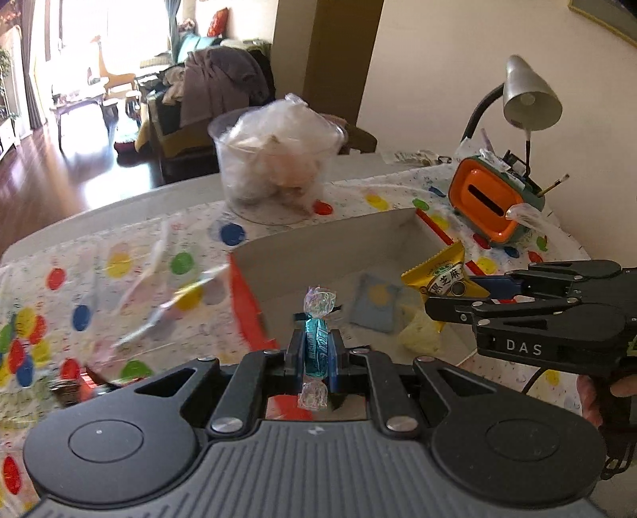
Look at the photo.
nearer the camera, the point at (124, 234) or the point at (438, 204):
the point at (124, 234)
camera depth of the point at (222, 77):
149.1 centimeters
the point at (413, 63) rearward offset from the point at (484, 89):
18.3 centimeters
